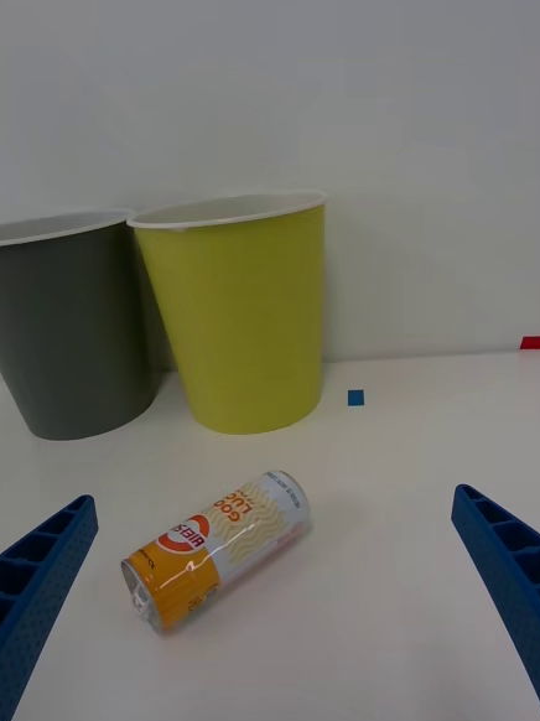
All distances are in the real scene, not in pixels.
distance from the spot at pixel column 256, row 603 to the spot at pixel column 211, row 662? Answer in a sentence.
The direct distance between the spot at pixel column 256, row 603 and the spot at pixel column 211, row 662 works out to 4.8 centimeters.

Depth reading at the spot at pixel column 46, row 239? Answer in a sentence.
The camera is separated from the spot at pixel column 46, row 239 by 44.0 centimeters.

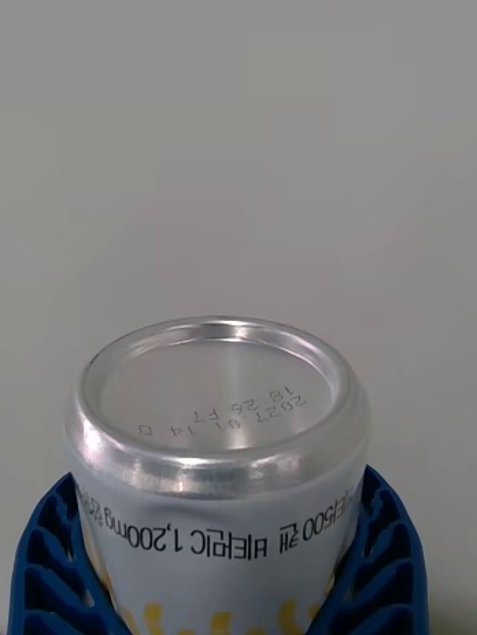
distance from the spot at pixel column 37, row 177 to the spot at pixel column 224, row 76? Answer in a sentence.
The direct distance between the spot at pixel column 37, row 177 and the spot at pixel column 224, row 76 works out to 11.9 centimeters.

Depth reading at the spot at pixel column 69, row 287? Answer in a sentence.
The camera is separated from the spot at pixel column 69, row 287 by 29.2 centimeters.

